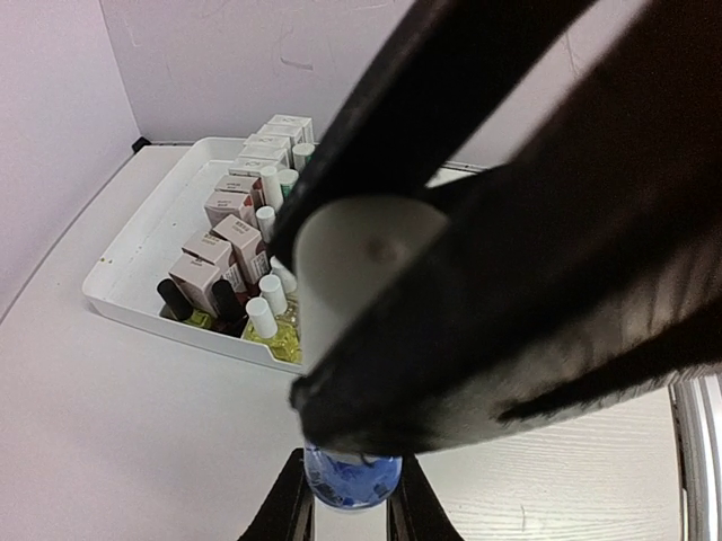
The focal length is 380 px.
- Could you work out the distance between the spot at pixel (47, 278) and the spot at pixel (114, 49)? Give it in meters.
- 0.360 meters
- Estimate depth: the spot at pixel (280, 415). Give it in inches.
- 10.6 inches
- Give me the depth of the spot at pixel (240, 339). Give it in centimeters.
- 27.2 centimeters
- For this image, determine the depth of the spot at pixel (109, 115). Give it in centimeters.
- 49.0 centimeters
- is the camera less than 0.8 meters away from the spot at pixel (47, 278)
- yes
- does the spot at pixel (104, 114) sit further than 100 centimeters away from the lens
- no
